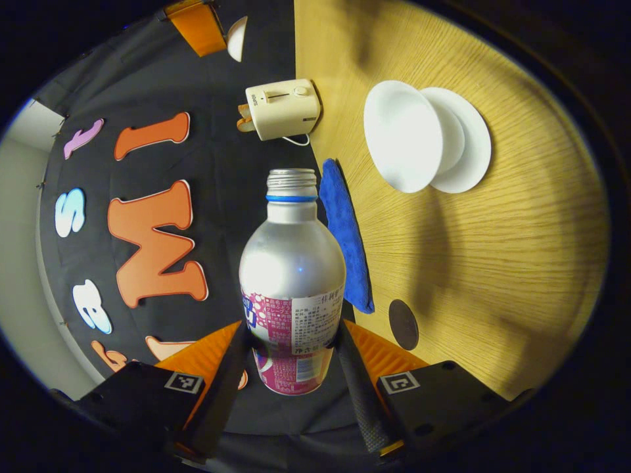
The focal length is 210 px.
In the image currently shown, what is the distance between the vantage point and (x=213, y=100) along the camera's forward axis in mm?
441

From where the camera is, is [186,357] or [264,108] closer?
[186,357]

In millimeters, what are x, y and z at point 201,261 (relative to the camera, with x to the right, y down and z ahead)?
(-293, 74, 482)

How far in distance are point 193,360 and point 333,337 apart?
8.3 centimetres

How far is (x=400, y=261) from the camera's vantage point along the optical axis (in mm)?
264

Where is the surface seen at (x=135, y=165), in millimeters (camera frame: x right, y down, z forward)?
(-568, -272, 452)

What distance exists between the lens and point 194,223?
0.498 m

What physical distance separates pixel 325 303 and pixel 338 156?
372 millimetres

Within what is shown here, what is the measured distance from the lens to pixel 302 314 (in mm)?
92

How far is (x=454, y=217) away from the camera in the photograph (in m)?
0.155

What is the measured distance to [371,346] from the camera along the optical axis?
99 mm

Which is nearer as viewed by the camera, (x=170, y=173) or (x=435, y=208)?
(x=435, y=208)

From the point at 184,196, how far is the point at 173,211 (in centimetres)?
5.9

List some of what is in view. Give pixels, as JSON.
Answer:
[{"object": "water bottle", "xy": [292, 263]}, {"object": "teacup", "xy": [404, 135]}, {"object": "table", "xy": [526, 263]}]

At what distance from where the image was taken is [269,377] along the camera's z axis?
0.111m

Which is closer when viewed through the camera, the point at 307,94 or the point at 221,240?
the point at 307,94

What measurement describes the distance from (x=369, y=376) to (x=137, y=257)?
0.640 m

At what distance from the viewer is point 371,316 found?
0.395m
